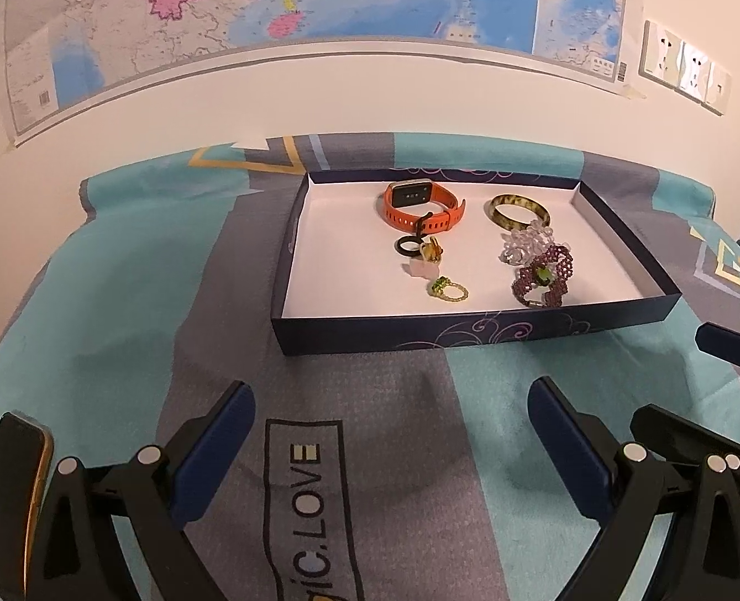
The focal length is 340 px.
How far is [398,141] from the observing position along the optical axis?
1.132 feet

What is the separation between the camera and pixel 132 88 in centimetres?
27.7

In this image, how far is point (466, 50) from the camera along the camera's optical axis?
0.934 ft

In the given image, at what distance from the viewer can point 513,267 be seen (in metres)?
0.247

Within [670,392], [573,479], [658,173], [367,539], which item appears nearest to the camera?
[573,479]

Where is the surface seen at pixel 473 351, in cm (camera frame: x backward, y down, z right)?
(-19.6, 3.1, 6.2)

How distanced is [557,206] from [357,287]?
0.810ft

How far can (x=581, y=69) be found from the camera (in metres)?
0.285

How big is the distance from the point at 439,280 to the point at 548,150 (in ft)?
0.917

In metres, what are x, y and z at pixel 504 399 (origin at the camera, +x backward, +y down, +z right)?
(-0.172, 0.056, 0.074)

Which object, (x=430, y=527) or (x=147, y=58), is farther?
(x=147, y=58)

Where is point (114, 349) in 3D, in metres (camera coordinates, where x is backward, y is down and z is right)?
(-0.188, 0.036, -0.180)

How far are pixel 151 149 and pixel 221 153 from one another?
0.113 meters

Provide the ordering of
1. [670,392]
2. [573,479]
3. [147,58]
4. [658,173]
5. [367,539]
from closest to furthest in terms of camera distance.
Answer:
[573,479], [367,539], [670,392], [147,58], [658,173]

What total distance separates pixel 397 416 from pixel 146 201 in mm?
396

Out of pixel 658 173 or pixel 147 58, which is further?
pixel 658 173

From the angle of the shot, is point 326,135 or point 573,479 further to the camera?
point 326,135

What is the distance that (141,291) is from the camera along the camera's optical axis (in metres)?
0.229

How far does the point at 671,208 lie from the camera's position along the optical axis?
1.265 ft

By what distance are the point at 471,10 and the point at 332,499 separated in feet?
1.424

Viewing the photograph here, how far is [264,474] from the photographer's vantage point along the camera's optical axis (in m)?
0.143

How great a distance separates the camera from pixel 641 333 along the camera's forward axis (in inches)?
7.73

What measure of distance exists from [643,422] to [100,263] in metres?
0.417
